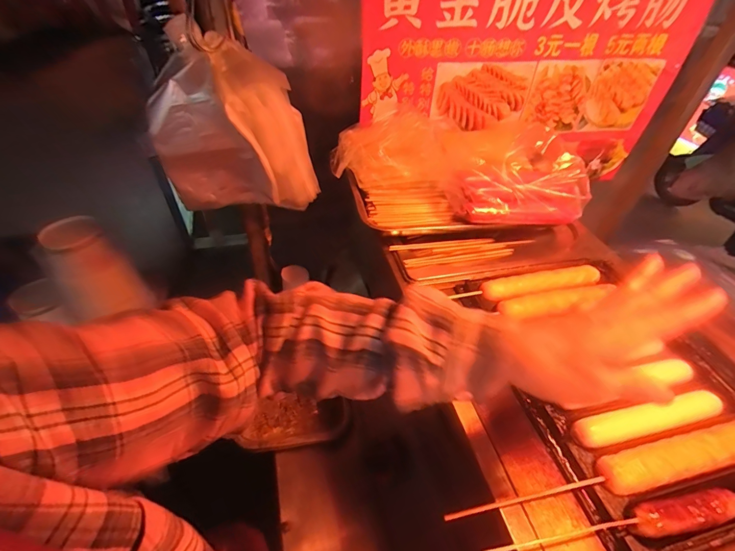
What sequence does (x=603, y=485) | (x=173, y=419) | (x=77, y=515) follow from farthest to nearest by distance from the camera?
1. (x=603, y=485)
2. (x=173, y=419)
3. (x=77, y=515)

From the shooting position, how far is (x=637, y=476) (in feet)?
1.025

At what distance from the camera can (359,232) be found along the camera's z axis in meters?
0.787

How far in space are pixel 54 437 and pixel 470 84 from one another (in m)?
0.711

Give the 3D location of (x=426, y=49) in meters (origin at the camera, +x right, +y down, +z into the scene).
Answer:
(0.096, -0.368, 0.602)

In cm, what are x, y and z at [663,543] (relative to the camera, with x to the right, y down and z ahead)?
(23.0, 20.7, 28.6)

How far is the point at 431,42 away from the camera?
0.595m

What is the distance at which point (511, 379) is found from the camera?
9.74 inches

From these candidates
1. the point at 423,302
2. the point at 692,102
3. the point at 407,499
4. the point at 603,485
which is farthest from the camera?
the point at 692,102

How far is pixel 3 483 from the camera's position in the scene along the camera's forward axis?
0.479 feet

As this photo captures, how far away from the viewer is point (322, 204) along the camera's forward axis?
72.0cm

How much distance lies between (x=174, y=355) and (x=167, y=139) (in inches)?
14.33

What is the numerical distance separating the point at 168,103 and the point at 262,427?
19.09 inches

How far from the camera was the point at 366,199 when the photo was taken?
1.838ft

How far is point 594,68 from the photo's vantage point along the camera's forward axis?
66.1 cm

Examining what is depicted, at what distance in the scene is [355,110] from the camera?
654mm

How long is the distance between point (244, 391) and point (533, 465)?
10.31 inches

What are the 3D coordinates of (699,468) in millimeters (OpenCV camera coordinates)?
(287, 167, 320)

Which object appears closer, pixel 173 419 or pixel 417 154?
pixel 173 419

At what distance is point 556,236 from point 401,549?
510 millimetres

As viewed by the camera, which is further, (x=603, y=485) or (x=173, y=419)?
(x=603, y=485)

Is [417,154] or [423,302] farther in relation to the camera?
[417,154]

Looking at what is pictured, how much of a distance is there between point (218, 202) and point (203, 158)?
0.218 ft
